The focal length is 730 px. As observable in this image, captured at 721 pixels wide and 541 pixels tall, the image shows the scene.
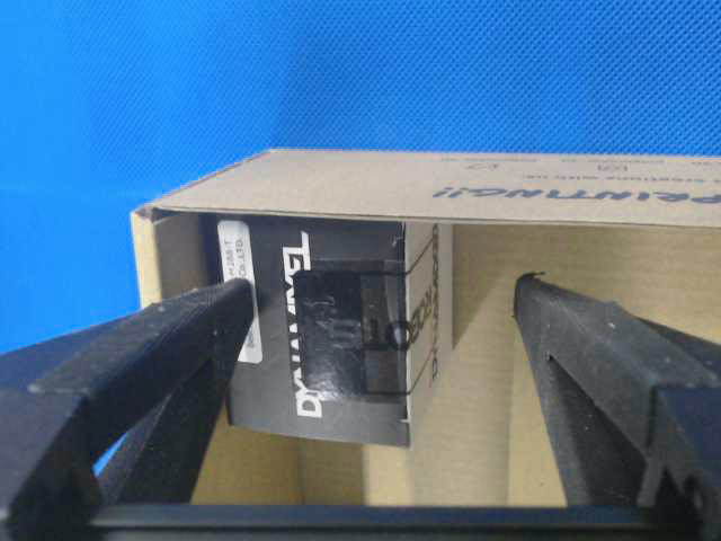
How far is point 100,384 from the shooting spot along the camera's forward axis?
0.310ft

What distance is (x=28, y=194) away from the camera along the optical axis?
241mm

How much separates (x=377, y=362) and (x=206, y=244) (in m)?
0.05

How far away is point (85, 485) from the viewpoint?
92mm

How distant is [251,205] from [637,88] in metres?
0.10

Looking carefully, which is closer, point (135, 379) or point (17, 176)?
point (135, 379)

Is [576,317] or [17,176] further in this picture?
[17,176]

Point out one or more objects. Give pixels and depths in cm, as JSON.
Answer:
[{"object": "box", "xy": [328, 339], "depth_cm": 16.6}]

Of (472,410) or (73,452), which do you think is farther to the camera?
(472,410)

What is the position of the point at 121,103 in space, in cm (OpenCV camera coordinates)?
(-7.1, -5.3, 22.0)

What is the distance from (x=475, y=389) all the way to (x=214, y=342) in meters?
0.10

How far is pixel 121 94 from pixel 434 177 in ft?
0.36

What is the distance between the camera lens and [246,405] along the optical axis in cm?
18.0

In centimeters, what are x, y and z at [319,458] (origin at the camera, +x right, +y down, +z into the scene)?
(-1.2, 5.9, 24.3)

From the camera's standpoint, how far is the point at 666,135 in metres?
0.18

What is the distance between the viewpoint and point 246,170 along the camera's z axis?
18.5cm

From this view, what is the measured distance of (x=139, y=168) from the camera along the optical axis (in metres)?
0.23

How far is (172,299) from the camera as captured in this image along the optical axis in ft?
0.44
